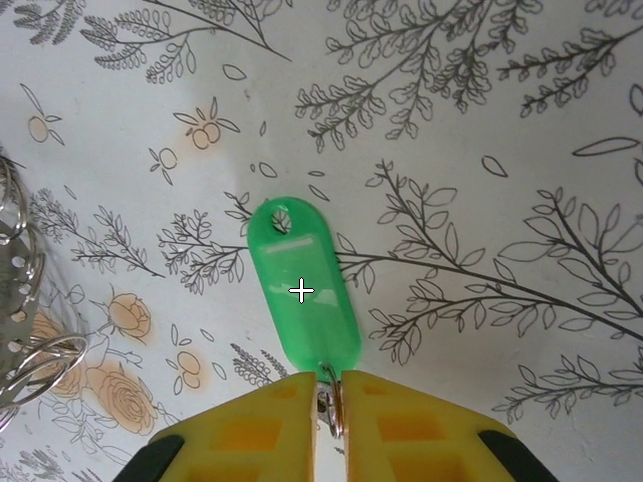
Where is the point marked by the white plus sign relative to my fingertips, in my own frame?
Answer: Left: 7 millimetres, up: 20 millimetres and forward: 13 millimetres.
